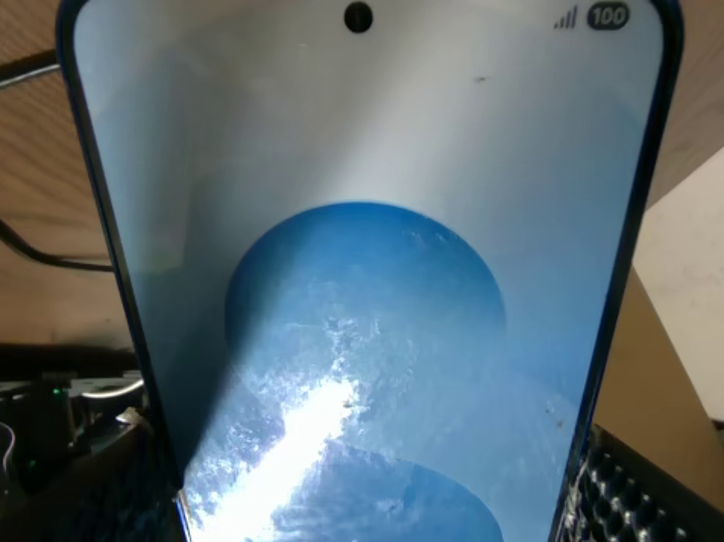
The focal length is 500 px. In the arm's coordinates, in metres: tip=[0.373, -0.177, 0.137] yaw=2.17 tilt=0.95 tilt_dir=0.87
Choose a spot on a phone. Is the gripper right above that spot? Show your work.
Phone: pixel (372, 158)
Where the gripper would land: (369, 448)
Offset right in the image ≈ 0.014 m
Offset up in the image ≈ 0.039 m
Image right, in the arm's axes = (cos(yaw), sin(yaw)) = (cos(2.17), sin(2.17)) = (-0.564, 0.826)
Image up, in the arm's axes = (-sin(yaw), cos(yaw)) = (-0.826, -0.564)
Move = offset right × image right + offset up × image up = 0.014 × (-0.564, 0.826) + 0.039 × (-0.826, -0.564) = (-0.040, -0.010) m
Target = tip + move = (0.373, -0.177) + (-0.040, -0.010) = (0.333, -0.187) m
Distance to move = √((-0.040)² + (-0.010)²) = 0.041 m
Lined up (within 0.02 m)? 0.041 ≥ 0.02, so no
